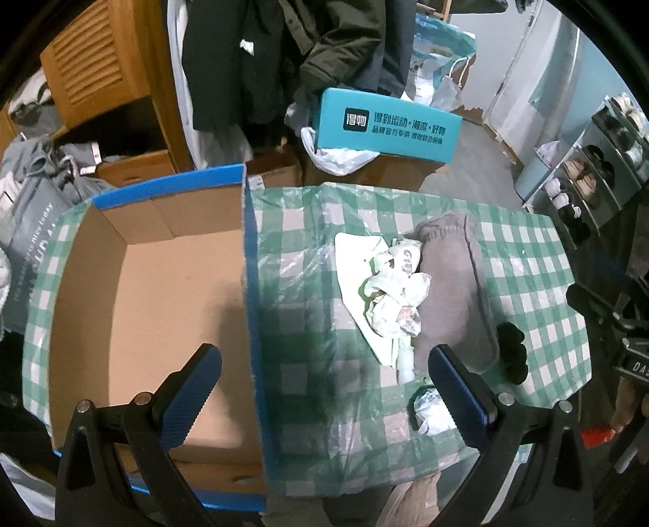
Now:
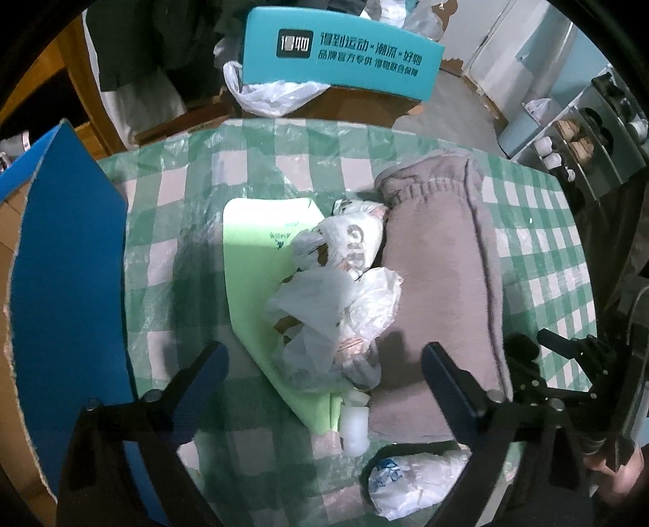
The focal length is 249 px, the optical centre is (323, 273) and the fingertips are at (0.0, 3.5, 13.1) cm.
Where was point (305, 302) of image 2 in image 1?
[386, 283]
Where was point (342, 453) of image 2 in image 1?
[397, 384]
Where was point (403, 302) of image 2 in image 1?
[431, 289]
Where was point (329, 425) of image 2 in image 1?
[391, 360]
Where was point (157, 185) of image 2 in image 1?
[281, 217]
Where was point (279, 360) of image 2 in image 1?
[370, 315]
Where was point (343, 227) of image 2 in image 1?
[402, 250]
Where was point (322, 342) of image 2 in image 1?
[394, 304]
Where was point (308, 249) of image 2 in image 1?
[383, 261]
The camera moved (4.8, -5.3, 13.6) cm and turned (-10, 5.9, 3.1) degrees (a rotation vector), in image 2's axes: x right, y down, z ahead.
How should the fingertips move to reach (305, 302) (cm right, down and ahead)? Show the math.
Match in image 1: (386, 283)
Lens distortion: small
Without the rotation = (386, 283) rotated by (10, -5.9, -3.1) degrees = (359, 237)
Disparity in y = 237 − 302 = -65 px
Pixels from centre = 237 − 273 = -36 px
Depth = (focal length × move down − pixels from centre × move ahead) / disparity = (249 × (-5.3) − (-36) × 13.6) / (-65) = (-1319.7 − (-489.6)) / (-65) = -830.1 / (-65) = 12.8 cm
Right of the camera = (x − centre x) × depth / focal length = (305 − 323) × 12.8 / 249 = -0.9 cm
Down from the camera = (y − centre y) × depth / focal length = (302 − 273) × 12.8 / 249 = 1.5 cm
From the fingertips = (right, down, depth) − fingertips = (-0.9, 1.5, 12.8) − (0.0, 3.5, 13.1) = (-0.9, -2.0, -0.3) cm
Is that point where the fingertips would close? no
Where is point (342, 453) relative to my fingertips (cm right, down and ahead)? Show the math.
Match in image 1: (397, 384)
Lens distortion: too large to triangulate
Depth by eye ≈ 14.4 cm
Right of the camera ≈ 1.4 cm
Down from the camera ≈ 12.9 cm
From the fingertips = (right, down, depth) − fingertips = (1.4, 12.9, 14.4) − (0.0, 3.5, 13.1) = (1.4, 9.4, 1.3) cm
Is that point where the fingertips would close? no
